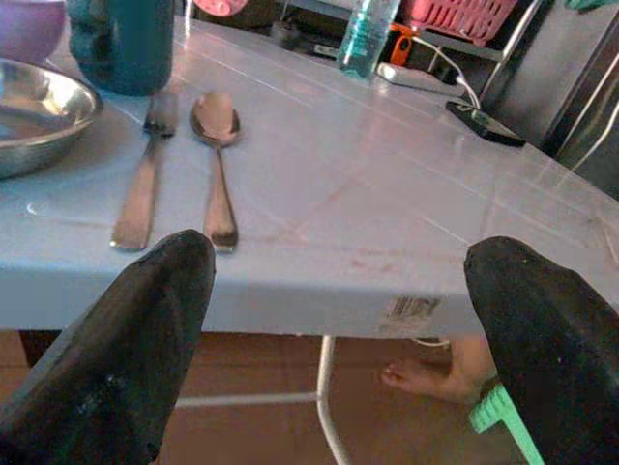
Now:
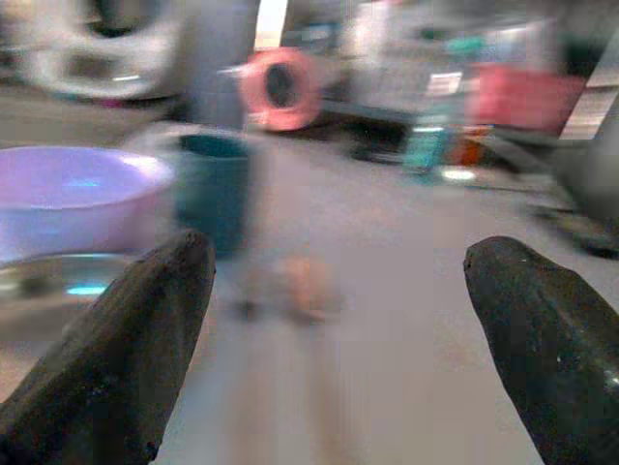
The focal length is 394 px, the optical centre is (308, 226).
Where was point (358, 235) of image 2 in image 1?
[278, 100]
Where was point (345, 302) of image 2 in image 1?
[255, 138]
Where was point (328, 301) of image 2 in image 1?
[239, 135]
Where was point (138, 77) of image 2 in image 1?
out of view
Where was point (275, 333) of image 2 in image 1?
[184, 146]
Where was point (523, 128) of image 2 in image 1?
[454, 39]
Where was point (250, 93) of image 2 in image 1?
out of view
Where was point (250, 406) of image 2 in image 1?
[153, 183]
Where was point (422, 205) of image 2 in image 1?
[346, 90]
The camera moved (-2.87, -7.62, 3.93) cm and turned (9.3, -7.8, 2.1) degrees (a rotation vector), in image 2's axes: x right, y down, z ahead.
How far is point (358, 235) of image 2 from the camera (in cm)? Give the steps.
In image 1: (278, 100)
Lens distortion: small
With the camera's turn undone = (278, 100) rotated by (-9.3, 7.8, -2.1) degrees = (329, 168)
Disparity in y = 168 - 235 = -67 px
Pixels from centre = 168 - 226 = -58 px
Depth = (focal length * move down - pixels from centre * move ahead) / disparity = (394 * (-7.62) - (-58) * 3.93) / (-67) = (-3002.28 - (-227.94)) / (-67) = -2774.34 / (-67) = 41.4 cm
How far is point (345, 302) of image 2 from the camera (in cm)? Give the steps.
In image 1: (255, 138)
Lens distortion: small
With the camera's turn undone = (255, 138) rotated by (-9.3, 7.8, -2.1) degrees = (308, 205)
Disparity in y = 205 - 302 = -97 px
Pixels from centre = 205 - 226 = -21 px
Depth = (focal length * move down - pixels from centre * move ahead) / disparity = (394 * (-7.62) - (-21) * 3.93) / (-97) = (-3002.28 - (-82.53)) / (-97) = -2919.75 / (-97) = 30.1 cm
